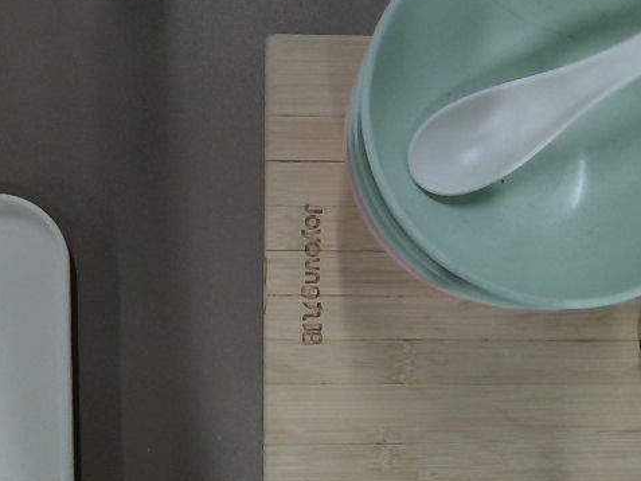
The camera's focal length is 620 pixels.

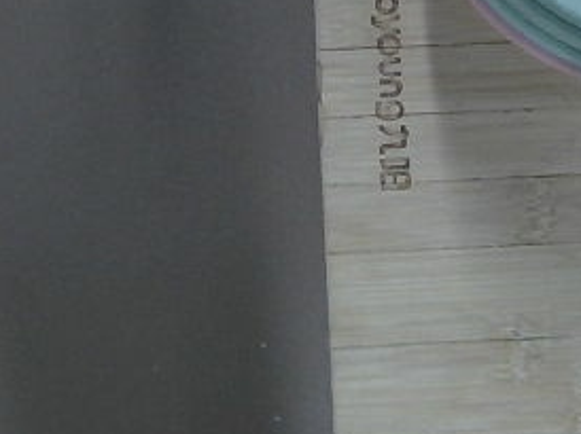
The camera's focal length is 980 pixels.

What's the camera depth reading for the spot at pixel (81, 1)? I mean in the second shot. 33.9 centimeters
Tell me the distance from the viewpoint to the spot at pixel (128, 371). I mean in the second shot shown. 34.6 centimeters
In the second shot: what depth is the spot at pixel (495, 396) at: 32.3 centimeters
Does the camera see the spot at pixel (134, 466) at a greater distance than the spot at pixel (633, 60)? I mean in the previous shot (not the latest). yes
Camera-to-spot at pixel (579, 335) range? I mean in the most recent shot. 31.9 centimeters
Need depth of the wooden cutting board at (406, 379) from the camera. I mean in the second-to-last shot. 31.4 centimeters
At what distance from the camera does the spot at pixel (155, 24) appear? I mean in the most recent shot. 33.6 centimeters
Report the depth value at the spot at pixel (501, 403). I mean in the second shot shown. 32.3 centimeters
